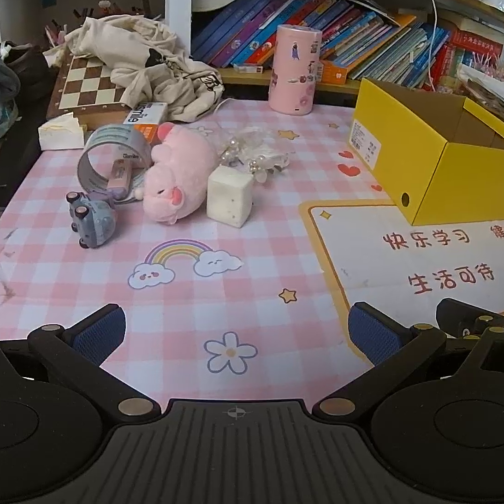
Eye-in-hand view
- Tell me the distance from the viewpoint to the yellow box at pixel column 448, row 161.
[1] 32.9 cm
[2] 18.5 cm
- 1
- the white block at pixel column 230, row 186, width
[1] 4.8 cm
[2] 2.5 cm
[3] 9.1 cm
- 1
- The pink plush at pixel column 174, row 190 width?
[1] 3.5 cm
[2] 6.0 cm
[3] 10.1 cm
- 2
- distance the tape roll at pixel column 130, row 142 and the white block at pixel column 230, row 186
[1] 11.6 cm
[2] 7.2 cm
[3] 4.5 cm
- 1
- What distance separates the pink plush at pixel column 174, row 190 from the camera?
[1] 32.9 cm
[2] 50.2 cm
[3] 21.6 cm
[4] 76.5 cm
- 1
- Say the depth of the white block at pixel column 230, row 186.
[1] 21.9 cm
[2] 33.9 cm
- 2
